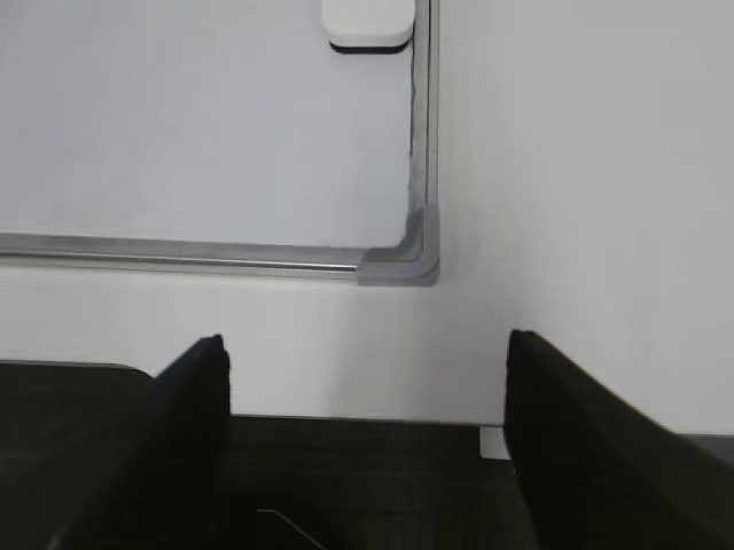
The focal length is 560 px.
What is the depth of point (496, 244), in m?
0.34
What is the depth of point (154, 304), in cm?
33.2
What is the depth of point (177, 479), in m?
0.09
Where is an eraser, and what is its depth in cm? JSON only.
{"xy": [360, 25], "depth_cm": 37.9}
